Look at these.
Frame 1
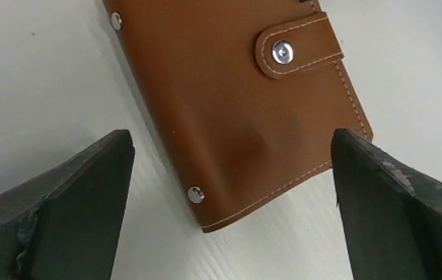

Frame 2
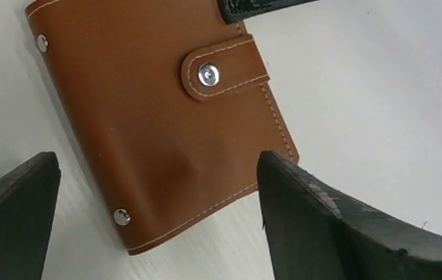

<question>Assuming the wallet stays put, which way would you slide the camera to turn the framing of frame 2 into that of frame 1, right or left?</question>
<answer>Left.</answer>
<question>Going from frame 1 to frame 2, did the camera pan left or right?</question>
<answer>Right.</answer>
